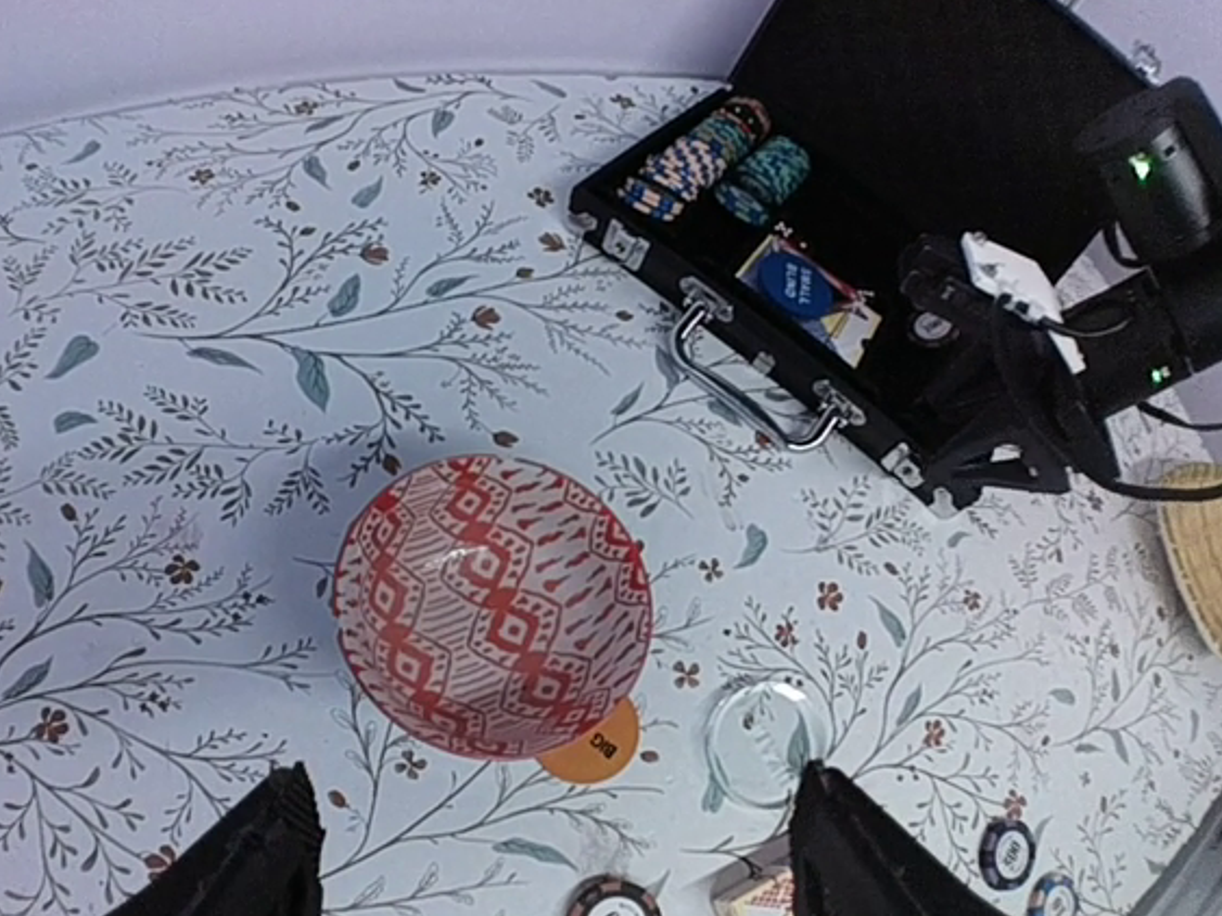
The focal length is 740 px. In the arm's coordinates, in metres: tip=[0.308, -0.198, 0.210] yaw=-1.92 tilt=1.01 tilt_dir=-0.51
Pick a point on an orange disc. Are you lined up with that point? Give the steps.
Orange disc: at (595, 758)
Where the gripper would land if lowered straight down: (429, 823)
Error right in the image ≈ 0.068 m
Error up in the image ≈ 0.029 m
Image right, in the arm's axes = (cos(yaw), sin(yaw)) = (cos(-1.92), sin(-1.92)) = (-0.342, -0.940)
Image up, in the arm's axes = (-sin(yaw), cos(yaw)) = (0.940, -0.342)
Move = error right × image right + error up × image up = 0.068 × (-0.342, -0.940) + 0.029 × (0.940, -0.342) = (0.004, -0.074) m
New position = tip + move = (0.308, -0.198) + (0.004, -0.074) = (0.312, -0.272) m
Distance to move = √(0.004² + (-0.074)²) = 0.074 m
Lined up (within 0.02 m)? 0.074 ≥ 0.02, so no
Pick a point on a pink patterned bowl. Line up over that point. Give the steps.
Pink patterned bowl: at (489, 584)
Where the gripper would land if lowered straight down: (429, 823)
Error right in the image ≈ 0.020 m
Error up in the image ≈ 0.101 m
Image right, in the arm's axes = (cos(yaw), sin(yaw)) = (cos(-1.92), sin(-1.92)) = (-0.342, -0.940)
Image up, in the arm's axes = (-sin(yaw), cos(yaw)) = (0.940, -0.342)
Move = error right × image right + error up × image up = 0.020 × (-0.342, -0.940) + 0.101 × (0.940, -0.342) = (0.088, -0.053) m
New position = tip + move = (0.308, -0.198) + (0.088, -0.053) = (0.396, -0.251) m
Distance to move = √(0.088² + (-0.053)²) = 0.103 m
Lined up before moving (within 0.02 m)? 0.103 ≥ 0.02, so no
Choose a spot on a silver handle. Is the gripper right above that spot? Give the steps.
Silver handle: at (697, 313)
Where the gripper would land if lowered straight down: (429, 823)
Error right in the image ≈ 0.126 m
Error up in the image ≈ 0.262 m
Image right, in the arm's axes = (cos(yaw), sin(yaw)) = (cos(-1.92), sin(-1.92)) = (-0.342, -0.940)
Image up, in the arm's axes = (-sin(yaw), cos(yaw)) = (0.940, -0.342)
Move = error right × image right + error up × image up = 0.126 × (-0.342, -0.940) + 0.262 × (0.940, -0.342) = (0.203, -0.208) m
New position = tip + move = (0.308, -0.198) + (0.203, -0.208) = (0.511, -0.406) m
Distance to move = √(0.203² + (-0.208)²) = 0.291 m
Lined up (within 0.02 m)? 0.291 ≥ 0.02, so no
